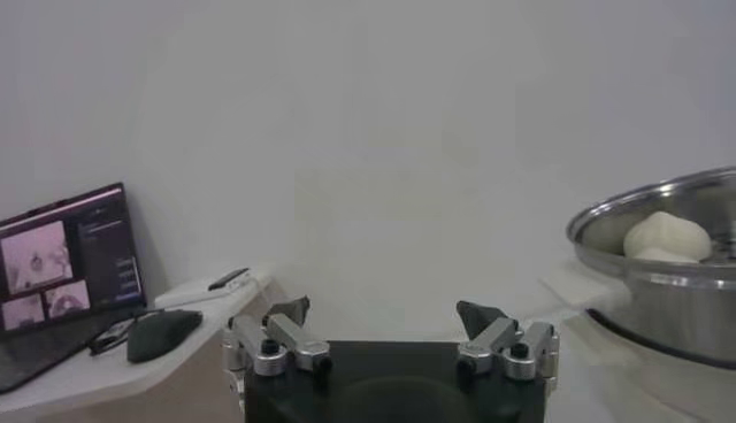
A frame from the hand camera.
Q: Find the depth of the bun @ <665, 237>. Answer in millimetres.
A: About 394 mm.
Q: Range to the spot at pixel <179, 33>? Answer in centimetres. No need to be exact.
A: About 69 cm.
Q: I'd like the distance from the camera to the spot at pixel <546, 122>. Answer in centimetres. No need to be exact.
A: About 62 cm.
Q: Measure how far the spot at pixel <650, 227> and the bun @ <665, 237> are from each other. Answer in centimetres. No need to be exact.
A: About 2 cm.
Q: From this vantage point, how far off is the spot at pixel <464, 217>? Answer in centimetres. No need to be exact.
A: About 66 cm.
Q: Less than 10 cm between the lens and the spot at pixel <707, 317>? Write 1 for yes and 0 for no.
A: 0
